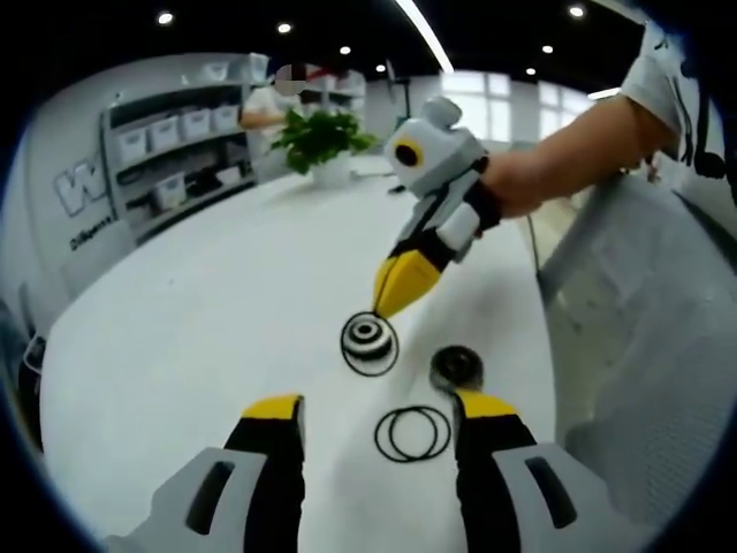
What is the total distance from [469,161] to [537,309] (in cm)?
18.3

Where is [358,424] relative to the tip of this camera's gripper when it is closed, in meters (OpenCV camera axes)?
(-0.015, 0.043, 0.041)

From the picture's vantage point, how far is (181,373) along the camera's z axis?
0.188 m

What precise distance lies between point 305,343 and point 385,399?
9.7 centimetres

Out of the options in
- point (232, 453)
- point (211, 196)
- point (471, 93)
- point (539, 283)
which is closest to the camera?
point (232, 453)

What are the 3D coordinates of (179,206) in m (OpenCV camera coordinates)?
(-1.665, -0.654, 1.523)

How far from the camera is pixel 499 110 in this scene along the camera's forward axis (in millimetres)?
3368

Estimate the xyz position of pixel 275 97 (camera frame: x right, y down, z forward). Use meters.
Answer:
(-0.592, -1.116, 1.068)

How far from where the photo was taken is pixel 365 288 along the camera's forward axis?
29.7cm

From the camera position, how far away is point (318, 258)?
371 millimetres

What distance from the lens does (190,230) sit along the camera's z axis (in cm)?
63.1

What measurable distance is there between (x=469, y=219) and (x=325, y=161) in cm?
71.6

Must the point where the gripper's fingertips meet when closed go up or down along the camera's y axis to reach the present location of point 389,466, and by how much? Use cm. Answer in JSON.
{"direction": "down", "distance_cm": 6.1}

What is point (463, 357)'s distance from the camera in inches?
6.89

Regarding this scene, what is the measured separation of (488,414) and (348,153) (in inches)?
34.85

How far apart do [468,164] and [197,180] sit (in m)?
2.540

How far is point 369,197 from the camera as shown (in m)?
0.653

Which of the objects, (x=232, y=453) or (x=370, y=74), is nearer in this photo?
(x=232, y=453)

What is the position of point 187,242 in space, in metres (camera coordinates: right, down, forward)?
(-0.528, -0.115, 0.537)

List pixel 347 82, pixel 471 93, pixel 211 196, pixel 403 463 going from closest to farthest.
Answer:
pixel 403 463
pixel 211 196
pixel 347 82
pixel 471 93

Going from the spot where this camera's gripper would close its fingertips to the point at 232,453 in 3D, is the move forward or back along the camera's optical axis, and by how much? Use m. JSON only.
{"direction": "back", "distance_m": 0.060}

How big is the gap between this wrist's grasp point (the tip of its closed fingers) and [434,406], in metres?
0.073

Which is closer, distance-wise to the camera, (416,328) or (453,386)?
(453,386)

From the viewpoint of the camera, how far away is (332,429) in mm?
154

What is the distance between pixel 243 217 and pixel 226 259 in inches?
11.86

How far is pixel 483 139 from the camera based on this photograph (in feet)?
12.648
